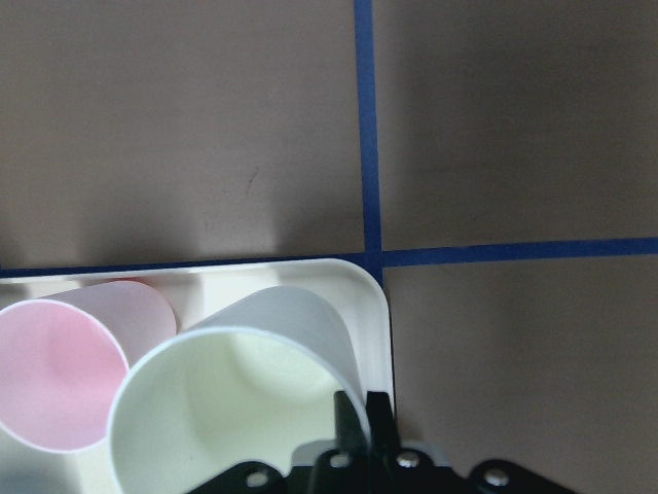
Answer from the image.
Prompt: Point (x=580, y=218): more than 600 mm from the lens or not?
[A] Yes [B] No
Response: B

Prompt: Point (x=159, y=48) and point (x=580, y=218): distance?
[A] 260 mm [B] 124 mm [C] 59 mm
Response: A

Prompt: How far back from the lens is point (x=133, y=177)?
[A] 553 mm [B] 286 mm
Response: B

